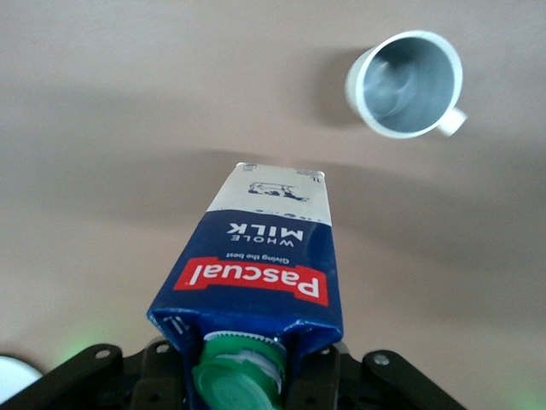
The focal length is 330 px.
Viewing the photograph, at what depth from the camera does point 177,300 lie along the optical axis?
0.372 feet

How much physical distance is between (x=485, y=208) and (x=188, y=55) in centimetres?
38.8

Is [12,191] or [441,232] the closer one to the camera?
[441,232]

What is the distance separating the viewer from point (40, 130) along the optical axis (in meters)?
0.403

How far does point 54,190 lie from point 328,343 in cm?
45.3

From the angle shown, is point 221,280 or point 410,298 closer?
point 221,280

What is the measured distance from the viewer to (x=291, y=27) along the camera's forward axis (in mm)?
341

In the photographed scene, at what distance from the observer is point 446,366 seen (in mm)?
489

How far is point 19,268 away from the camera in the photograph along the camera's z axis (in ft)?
1.594

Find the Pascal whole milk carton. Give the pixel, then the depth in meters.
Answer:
[256,266], 0.132 meters

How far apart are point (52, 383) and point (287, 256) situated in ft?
0.289

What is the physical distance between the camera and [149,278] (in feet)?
1.556

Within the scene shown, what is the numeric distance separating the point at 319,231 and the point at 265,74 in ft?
0.838

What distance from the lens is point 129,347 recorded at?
0.528 m

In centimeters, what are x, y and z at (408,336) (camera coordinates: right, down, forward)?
(19.1, 18.4, 47.5)

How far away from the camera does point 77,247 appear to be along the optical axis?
46.4 centimetres

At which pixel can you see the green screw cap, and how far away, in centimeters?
(237, 376), 10.5 centimeters

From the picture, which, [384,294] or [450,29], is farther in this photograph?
[384,294]

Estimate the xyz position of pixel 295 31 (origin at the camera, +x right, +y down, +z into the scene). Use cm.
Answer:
(2.1, -18.5, 34.2)
